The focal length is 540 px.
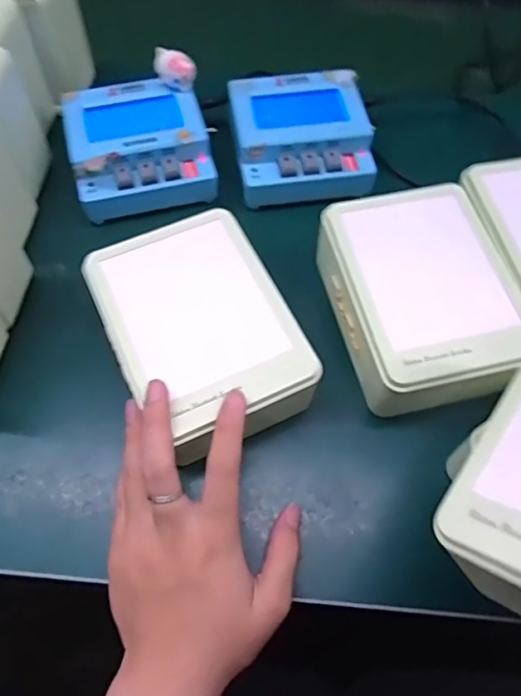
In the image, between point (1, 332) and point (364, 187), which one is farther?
point (364, 187)

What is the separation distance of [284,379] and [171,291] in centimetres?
9.2

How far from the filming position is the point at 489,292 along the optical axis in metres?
0.348

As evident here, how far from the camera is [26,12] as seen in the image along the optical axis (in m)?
0.395

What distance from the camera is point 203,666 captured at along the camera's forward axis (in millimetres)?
266

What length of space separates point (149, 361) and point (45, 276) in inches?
5.53

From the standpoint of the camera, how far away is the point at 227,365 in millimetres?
312

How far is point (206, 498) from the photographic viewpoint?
11.12 inches

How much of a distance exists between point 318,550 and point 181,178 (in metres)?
0.278

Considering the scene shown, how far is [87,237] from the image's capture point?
1.371 feet

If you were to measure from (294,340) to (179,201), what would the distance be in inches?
6.58

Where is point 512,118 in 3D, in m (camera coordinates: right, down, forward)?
(0.248, -0.226, 0.530)

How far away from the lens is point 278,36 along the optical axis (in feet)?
2.242

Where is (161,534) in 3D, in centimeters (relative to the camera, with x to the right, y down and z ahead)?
(-5.2, 9.8, 28.4)

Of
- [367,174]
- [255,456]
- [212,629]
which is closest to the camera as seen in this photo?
[212,629]

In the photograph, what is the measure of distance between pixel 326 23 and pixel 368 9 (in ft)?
0.178

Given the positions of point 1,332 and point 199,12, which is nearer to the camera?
point 1,332

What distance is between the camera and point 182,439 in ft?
0.951

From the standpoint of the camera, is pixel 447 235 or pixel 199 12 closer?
pixel 447 235

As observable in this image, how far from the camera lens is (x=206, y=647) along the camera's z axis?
267 millimetres

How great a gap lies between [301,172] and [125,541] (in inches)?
11.23

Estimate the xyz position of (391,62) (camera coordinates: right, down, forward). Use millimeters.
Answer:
(159, -346, 654)

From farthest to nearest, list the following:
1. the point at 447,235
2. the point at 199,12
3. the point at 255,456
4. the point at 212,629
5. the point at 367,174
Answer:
1. the point at 199,12
2. the point at 367,174
3. the point at 447,235
4. the point at 255,456
5. the point at 212,629
